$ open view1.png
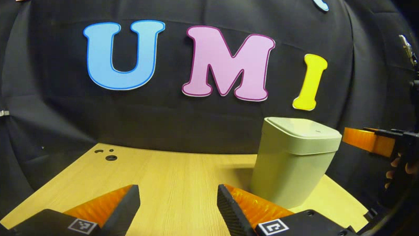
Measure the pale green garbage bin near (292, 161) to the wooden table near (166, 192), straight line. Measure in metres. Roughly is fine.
0.38 m
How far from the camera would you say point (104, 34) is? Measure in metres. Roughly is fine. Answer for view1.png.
0.48 m
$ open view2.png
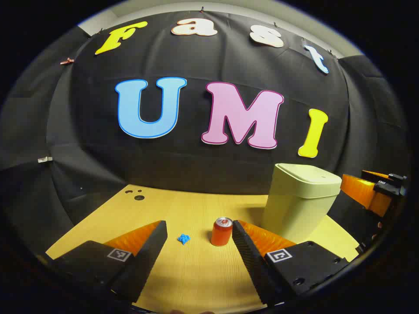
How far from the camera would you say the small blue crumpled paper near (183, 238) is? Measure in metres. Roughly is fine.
0.37 m
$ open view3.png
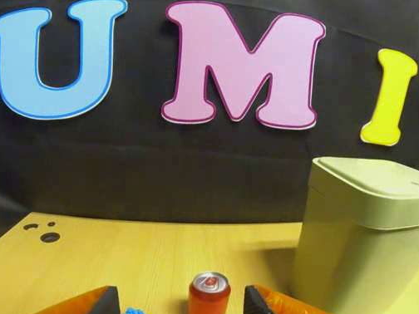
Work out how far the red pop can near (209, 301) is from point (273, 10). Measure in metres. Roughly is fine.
0.65 m
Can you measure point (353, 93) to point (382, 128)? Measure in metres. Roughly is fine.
0.14 m
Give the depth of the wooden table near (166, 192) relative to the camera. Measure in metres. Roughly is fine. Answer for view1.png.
0.47 m
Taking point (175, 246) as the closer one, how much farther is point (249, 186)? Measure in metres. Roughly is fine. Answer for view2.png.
0.37 m
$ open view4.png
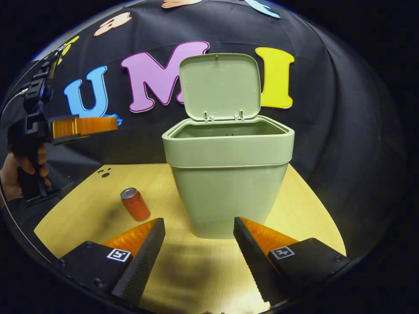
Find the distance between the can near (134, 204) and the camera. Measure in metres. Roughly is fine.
0.20 m
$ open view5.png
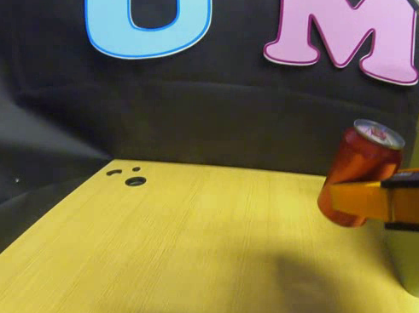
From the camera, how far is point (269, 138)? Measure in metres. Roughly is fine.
0.64 m
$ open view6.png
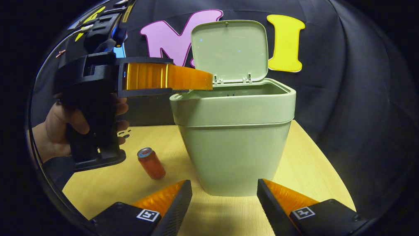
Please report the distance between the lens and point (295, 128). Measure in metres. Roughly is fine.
0.32 m
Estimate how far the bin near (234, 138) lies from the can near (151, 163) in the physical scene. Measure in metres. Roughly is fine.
0.18 m
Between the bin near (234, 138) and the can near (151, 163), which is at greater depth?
the can
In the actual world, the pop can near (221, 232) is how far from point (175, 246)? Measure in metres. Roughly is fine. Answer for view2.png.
0.15 m
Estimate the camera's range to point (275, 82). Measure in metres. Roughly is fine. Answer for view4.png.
0.25 m
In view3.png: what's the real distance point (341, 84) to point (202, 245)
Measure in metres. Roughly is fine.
0.55 m
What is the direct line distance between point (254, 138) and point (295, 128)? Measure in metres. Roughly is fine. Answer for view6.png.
0.30 m
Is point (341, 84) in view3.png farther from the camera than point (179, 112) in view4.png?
yes
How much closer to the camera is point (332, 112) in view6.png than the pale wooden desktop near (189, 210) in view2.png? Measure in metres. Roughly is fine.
0.26 m
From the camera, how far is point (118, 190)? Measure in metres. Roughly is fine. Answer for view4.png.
0.32 m
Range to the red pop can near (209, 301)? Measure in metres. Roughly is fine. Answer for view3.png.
0.31 m
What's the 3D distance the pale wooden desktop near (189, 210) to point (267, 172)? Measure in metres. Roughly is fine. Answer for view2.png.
0.44 m
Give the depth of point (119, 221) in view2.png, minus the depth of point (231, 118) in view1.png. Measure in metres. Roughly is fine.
-0.31 m
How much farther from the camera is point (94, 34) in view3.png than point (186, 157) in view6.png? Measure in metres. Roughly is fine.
0.18 m
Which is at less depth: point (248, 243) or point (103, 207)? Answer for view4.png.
point (248, 243)
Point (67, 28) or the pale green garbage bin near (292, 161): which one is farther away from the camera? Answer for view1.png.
point (67, 28)
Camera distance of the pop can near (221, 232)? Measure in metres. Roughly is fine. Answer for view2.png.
0.34 m
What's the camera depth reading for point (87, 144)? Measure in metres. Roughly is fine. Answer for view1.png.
0.63 m
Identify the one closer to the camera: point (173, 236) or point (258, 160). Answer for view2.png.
point (173, 236)
